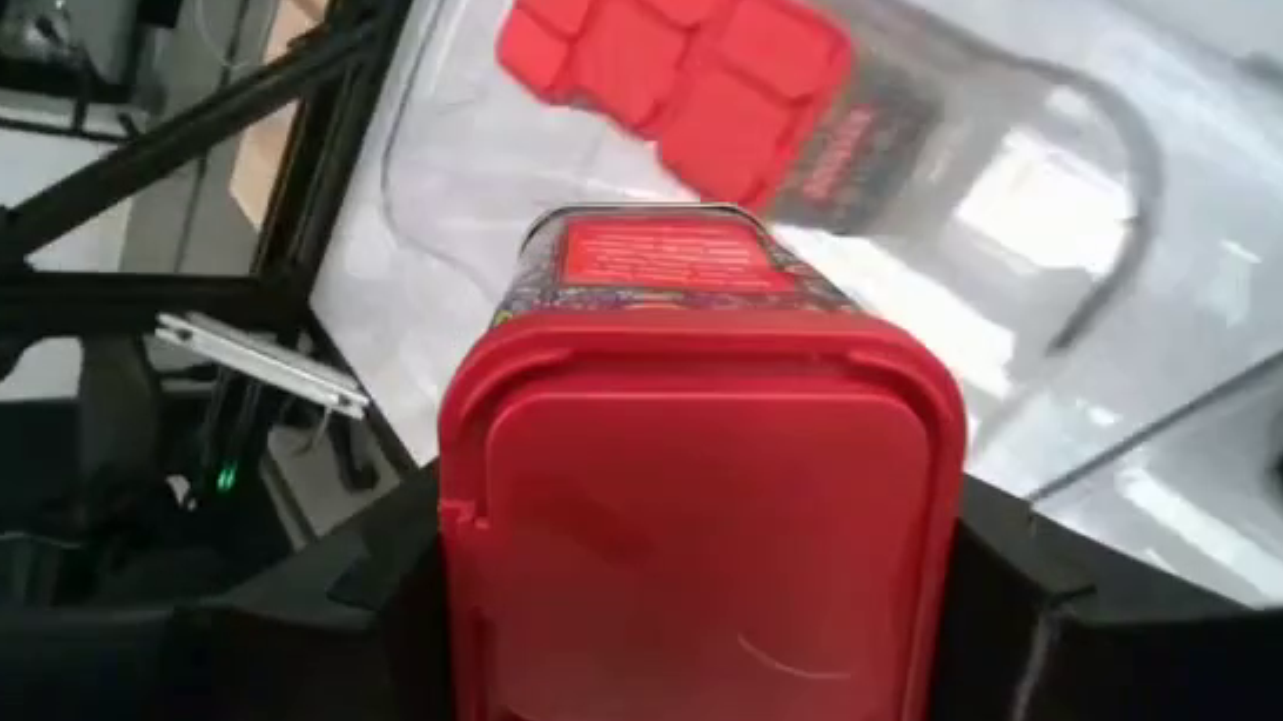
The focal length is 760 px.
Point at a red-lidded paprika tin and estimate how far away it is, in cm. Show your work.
Location: (706, 426)
Endpoints: (442, 474), (959, 474)
Size in the image = 959 - 442 = 517 px
Real size ≈ 4.7 cm
Distance = focal length × real size / size in the image = 760 × 4.7 / 517 = 6.9 cm
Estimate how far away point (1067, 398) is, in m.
0.256
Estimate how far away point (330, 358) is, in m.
0.609
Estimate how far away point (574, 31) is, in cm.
27.7
